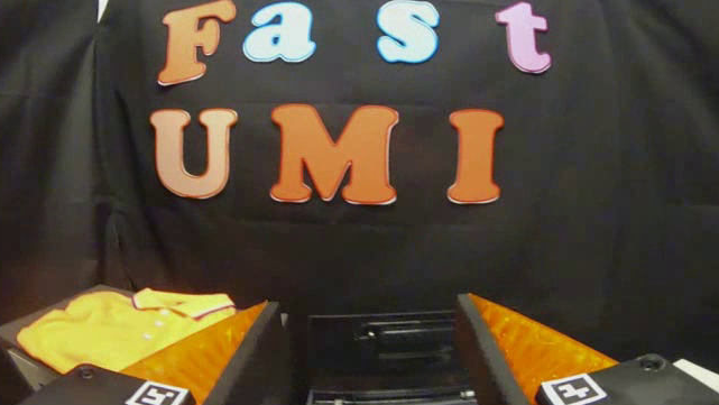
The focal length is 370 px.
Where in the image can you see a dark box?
(20, 351)

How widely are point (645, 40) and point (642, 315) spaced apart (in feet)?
3.986

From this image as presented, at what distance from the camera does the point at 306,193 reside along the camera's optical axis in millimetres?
1142

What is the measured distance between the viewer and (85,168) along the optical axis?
3.432 feet

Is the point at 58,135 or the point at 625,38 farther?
the point at 625,38

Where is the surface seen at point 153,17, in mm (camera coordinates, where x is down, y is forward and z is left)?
(-821, 1132, 853)

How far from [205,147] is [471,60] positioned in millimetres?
963

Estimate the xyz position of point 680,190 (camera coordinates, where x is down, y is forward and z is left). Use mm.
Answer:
(-1, 904, -1094)

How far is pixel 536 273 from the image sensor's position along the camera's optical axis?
1.128 meters

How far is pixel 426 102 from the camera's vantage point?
1.114m

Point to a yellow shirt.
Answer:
(114,325)

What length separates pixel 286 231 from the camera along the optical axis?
116.3cm

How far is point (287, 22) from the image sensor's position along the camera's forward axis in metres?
1.125

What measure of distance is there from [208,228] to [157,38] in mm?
858

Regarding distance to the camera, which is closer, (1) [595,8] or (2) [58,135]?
(2) [58,135]

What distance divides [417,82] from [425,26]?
9.86 inches

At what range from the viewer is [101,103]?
111.5 centimetres

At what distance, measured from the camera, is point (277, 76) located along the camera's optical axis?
3.699 ft
